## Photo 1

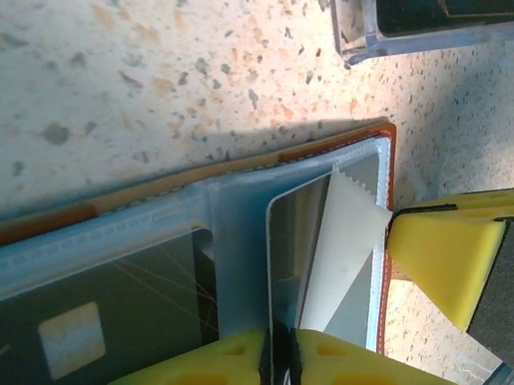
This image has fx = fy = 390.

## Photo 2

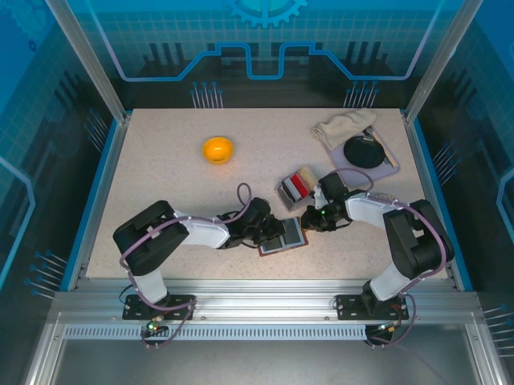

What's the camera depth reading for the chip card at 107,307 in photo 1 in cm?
7.0 cm
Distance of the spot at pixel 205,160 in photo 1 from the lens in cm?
8.4 cm
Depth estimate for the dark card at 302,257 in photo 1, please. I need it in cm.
10.2 cm
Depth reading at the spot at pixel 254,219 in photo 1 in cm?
9.0 cm
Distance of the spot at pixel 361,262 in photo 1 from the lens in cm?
11.6 cm
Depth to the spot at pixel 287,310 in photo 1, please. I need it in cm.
10.0 cm
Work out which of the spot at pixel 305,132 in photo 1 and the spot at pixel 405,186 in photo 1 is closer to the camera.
the spot at pixel 305,132 in photo 1
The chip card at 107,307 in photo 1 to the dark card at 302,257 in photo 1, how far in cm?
5.0 cm
